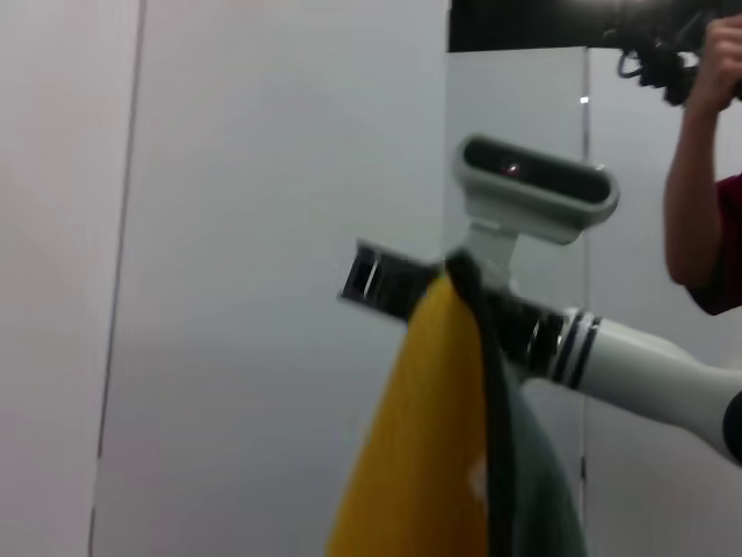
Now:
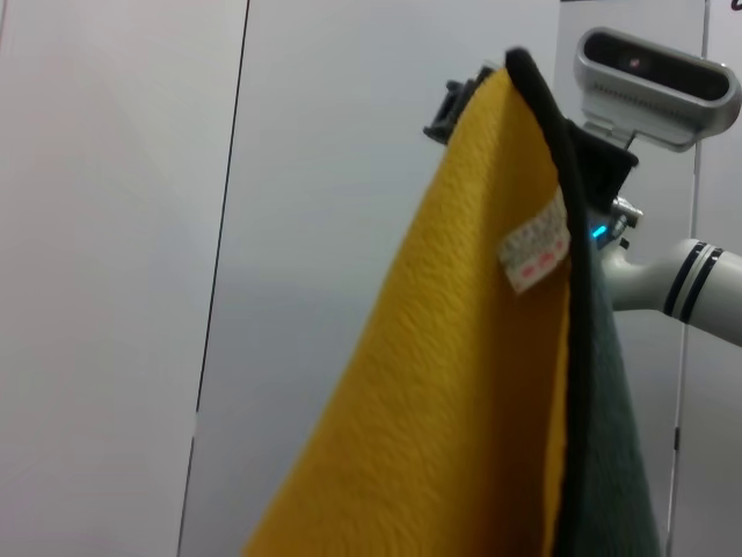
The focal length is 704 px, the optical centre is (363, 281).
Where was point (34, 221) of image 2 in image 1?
out of view
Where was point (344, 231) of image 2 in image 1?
[249, 290]
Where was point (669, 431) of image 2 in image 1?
[576, 460]
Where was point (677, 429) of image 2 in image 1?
[583, 458]
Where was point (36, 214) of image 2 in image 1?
out of view
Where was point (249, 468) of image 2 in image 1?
[158, 542]
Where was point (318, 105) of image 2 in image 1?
[217, 164]
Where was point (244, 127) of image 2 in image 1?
[141, 188]
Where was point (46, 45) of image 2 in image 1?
out of view
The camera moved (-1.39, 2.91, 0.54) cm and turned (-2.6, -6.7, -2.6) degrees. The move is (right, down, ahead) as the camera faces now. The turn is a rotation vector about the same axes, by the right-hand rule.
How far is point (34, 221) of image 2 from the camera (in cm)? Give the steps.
Match in image 1: out of view, so can't triangulate
Estimated depth ≈ 54.6 cm
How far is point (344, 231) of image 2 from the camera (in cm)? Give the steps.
Match in image 1: (249, 290)
Lens distortion: small
Without the rotation = (249, 290) rotated by (2.6, 6.7, 2.6) degrees = (333, 255)
Parallax in y = 255 - 231 = 24 px
Pixels from centre = 255 - 281 = -26 px
Depth = (focal length × move down - pixels from centre × move ahead) / parallax = (704 × 2.91 - (-26) × 0.54) / 24 = (2048.64 - (-14.04)) / 24 = 2062.68 / 24 = 85.9 cm
